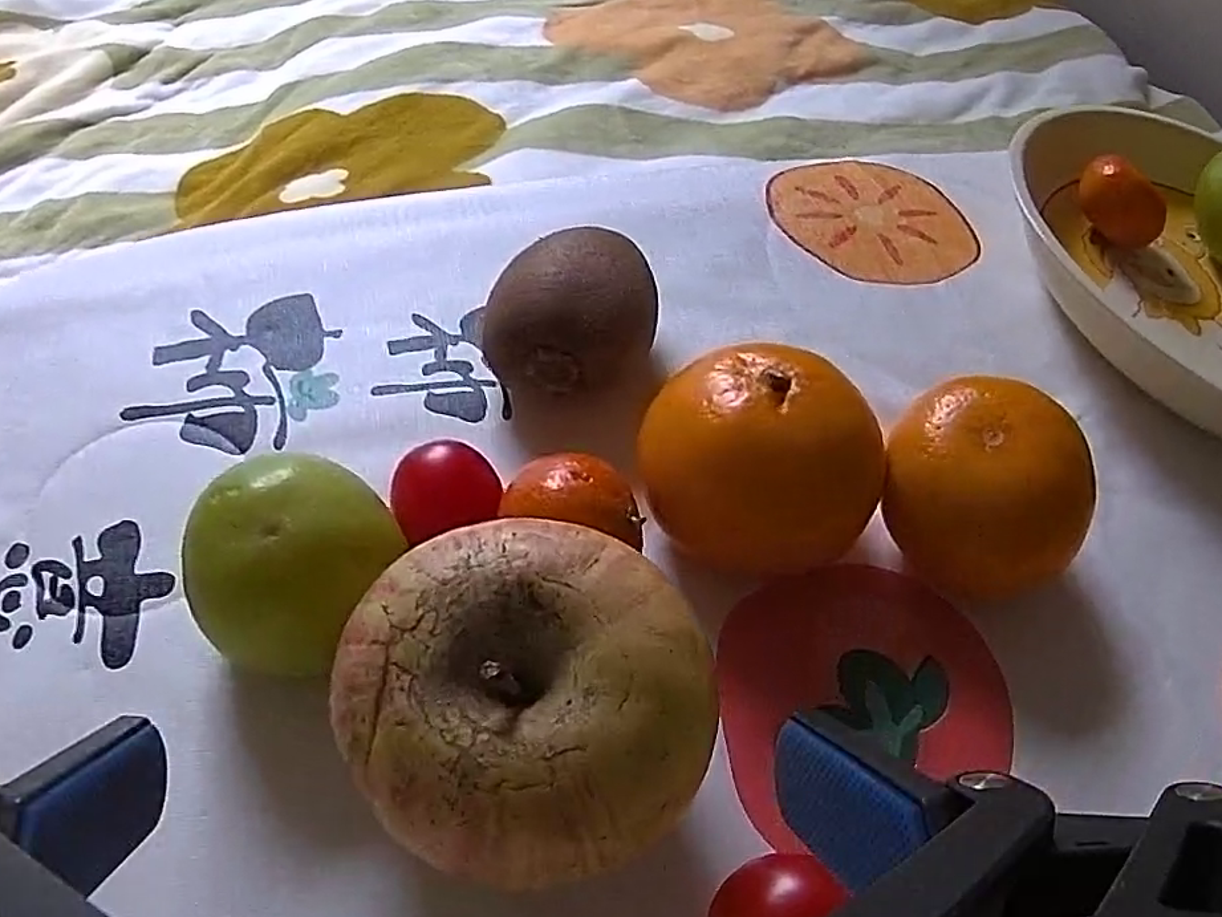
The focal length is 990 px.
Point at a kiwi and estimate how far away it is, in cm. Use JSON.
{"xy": [571, 308], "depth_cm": 26.6}
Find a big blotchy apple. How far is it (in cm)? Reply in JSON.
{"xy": [524, 704], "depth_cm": 17.0}
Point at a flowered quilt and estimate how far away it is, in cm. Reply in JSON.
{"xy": [223, 86], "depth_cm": 82.7}
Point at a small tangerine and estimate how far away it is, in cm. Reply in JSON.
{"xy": [1121, 199], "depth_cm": 29.8}
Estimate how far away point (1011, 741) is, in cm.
20.9
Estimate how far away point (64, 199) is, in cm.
72.5
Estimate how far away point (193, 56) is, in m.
0.875
